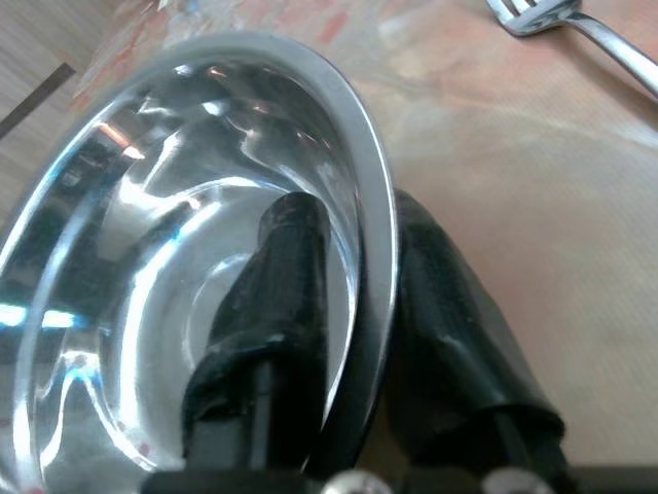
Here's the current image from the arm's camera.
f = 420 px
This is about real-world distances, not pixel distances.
Query: Quick check: how far is the spot at pixel [52, 268] from the spot at pixel [163, 459]? A rough figure will do. Spell it out.
Result: eight centimetres
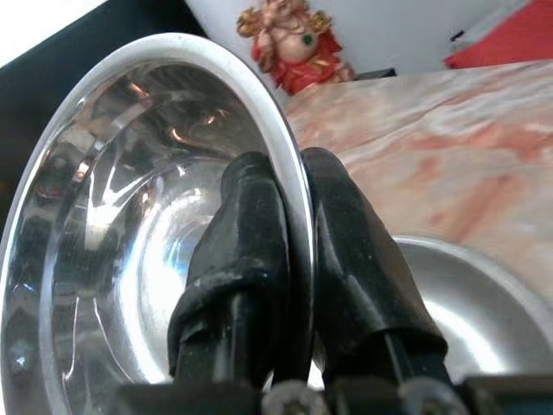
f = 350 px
Query: Quick check: how far is the spot at pixel [101, 361] from the spot at pixel [80, 86]? A rough figure will do. Spell it out.
Result: eleven centimetres
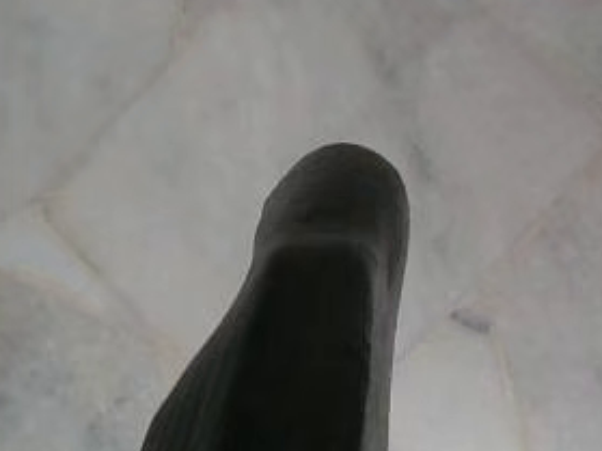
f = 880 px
Query: Quick check: how far is the spot at pixel [508, 214] from the spot at pixel [516, 3]? A rough figure will do. Spell it out.
Result: sixteen centimetres
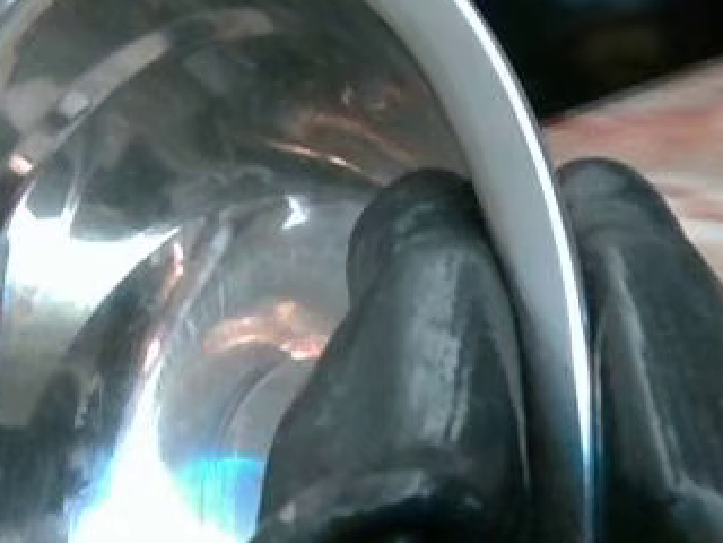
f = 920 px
Query: Quick check: how far is the spot at pixel [468, 64] from the spot at pixel [285, 145]? A rough figure will do. Spell it out.
Result: six centimetres
